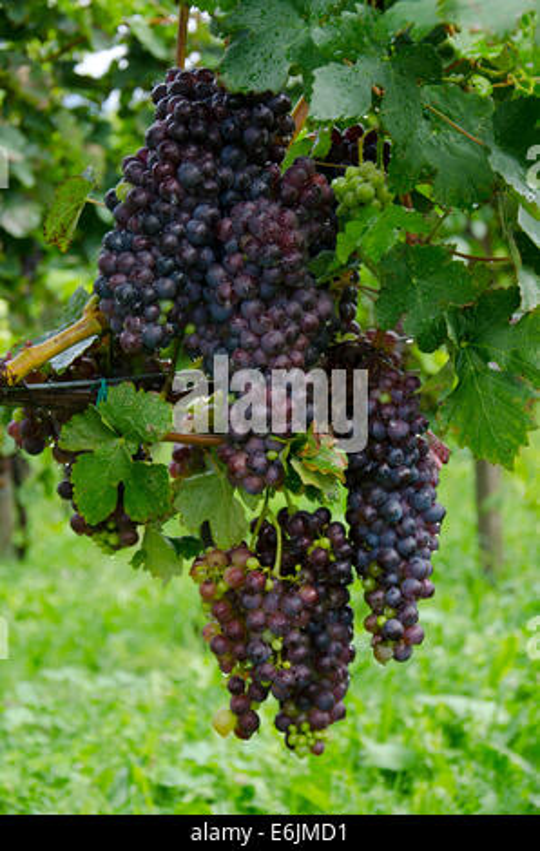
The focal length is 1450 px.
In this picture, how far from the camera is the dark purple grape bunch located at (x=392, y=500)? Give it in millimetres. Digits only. 923
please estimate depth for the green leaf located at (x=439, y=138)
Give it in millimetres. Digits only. 832
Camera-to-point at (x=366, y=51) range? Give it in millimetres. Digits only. 800
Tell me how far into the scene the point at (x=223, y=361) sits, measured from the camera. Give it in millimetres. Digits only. 867
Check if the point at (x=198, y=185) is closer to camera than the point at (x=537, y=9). no
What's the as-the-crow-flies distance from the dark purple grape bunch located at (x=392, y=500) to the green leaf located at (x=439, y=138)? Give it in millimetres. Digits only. 232
